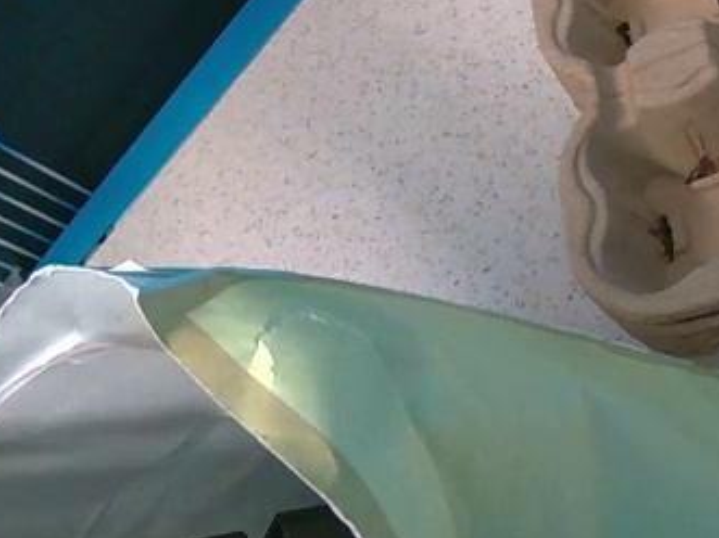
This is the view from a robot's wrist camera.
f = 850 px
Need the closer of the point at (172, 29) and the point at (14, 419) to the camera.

The point at (14, 419)

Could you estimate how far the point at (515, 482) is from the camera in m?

0.103 m

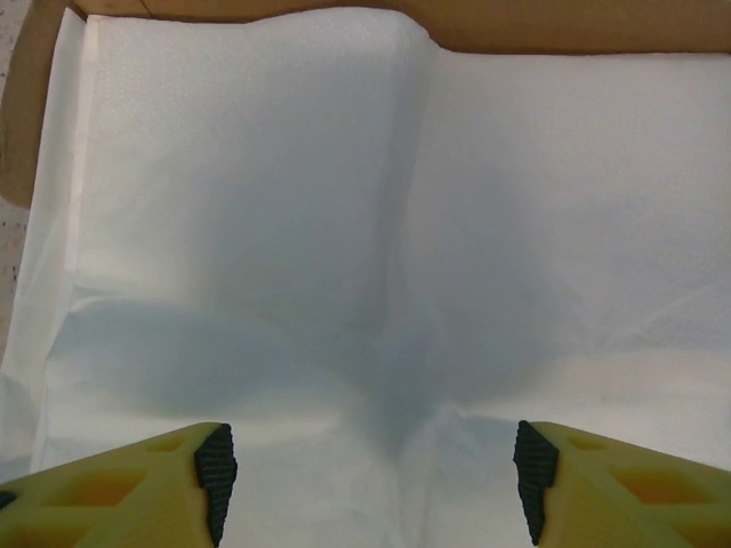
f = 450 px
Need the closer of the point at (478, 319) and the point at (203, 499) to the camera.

The point at (203, 499)

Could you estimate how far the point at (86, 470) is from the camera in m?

0.070 m

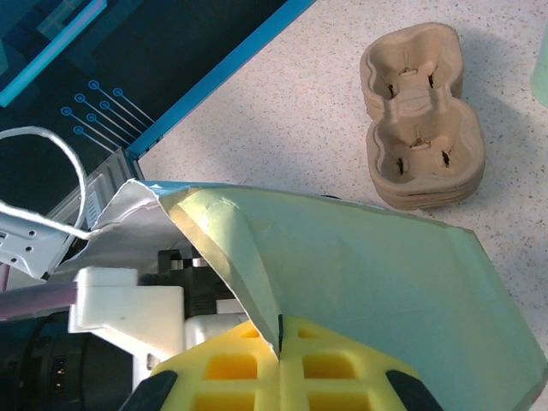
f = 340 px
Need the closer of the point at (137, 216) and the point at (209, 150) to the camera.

The point at (137, 216)

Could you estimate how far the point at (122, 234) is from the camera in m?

0.133 m

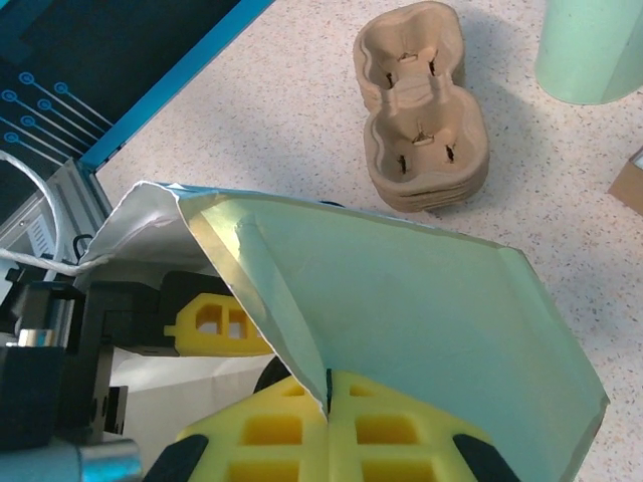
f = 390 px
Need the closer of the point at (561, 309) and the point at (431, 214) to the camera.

The point at (561, 309)

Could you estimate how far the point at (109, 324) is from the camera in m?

0.127 m

